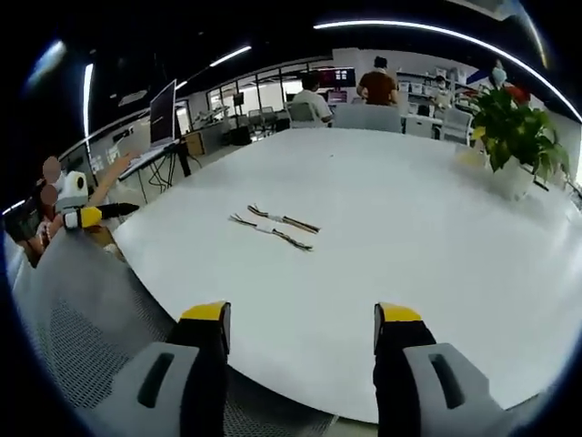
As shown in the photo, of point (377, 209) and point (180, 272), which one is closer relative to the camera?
point (180, 272)

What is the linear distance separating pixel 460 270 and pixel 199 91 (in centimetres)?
756.0

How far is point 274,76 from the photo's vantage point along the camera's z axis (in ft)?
15.93

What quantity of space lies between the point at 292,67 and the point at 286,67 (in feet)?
0.58

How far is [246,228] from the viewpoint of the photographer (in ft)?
1.07

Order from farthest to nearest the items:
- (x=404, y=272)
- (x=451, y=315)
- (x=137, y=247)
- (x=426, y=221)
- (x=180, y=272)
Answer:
(x=137, y=247)
(x=426, y=221)
(x=180, y=272)
(x=404, y=272)
(x=451, y=315)

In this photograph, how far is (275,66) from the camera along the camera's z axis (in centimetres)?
461.5

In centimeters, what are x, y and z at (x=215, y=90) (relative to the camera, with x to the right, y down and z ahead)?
(-294.2, -463.7, 517.7)

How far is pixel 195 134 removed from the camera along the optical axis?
4.20 metres

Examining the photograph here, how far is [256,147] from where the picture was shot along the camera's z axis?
2.753ft

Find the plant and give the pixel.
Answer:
[514,128]

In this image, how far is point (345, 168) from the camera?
19.57 inches

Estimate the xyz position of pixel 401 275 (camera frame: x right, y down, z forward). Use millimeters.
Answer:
(127, 66, 207)

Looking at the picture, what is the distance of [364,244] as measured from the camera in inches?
10.25

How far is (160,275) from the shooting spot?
24.8cm

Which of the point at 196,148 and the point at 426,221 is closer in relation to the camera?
the point at 426,221

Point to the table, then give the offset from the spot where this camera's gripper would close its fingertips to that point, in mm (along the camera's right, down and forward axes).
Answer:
(409, 228), offset (169, -45, 147)

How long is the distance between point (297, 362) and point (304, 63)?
660.2 cm

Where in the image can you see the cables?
(265,228)

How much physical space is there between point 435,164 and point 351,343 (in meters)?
0.61
